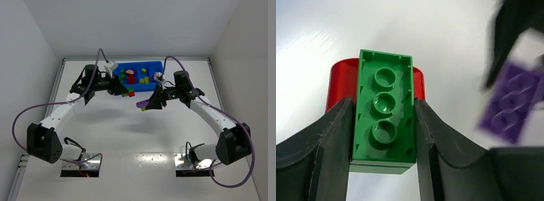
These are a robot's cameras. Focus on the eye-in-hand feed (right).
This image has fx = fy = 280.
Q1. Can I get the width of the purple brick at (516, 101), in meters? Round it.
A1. ~0.03 m.

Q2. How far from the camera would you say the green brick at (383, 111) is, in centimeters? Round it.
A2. ~15 cm.

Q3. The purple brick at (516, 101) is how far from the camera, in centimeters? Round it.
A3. ~20 cm.

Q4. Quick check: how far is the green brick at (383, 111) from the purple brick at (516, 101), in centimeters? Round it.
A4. ~11 cm.

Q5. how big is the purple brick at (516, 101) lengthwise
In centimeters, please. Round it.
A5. ~6 cm.

